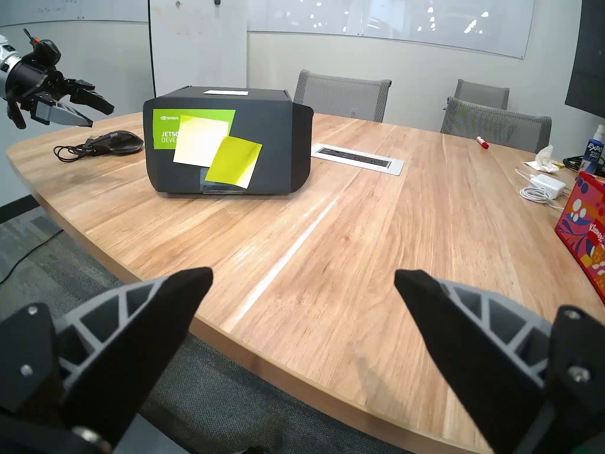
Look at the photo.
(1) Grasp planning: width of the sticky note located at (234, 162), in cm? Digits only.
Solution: 6.5
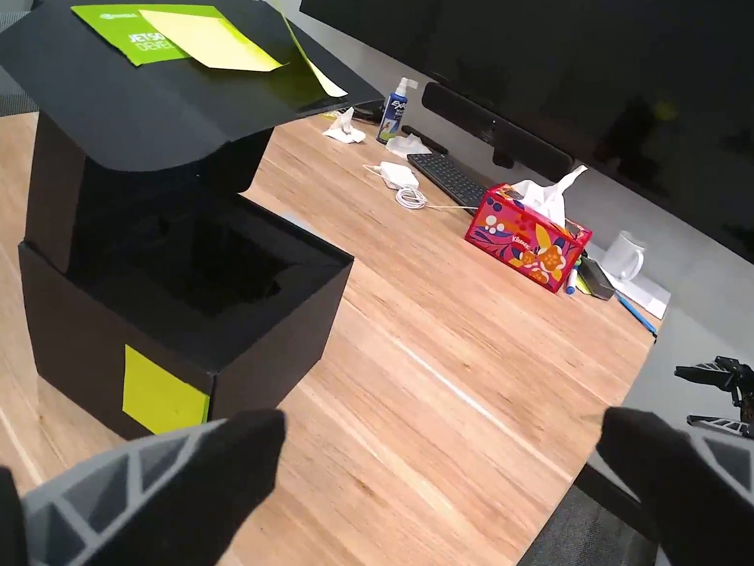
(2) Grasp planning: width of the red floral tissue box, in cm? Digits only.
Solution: 12.2
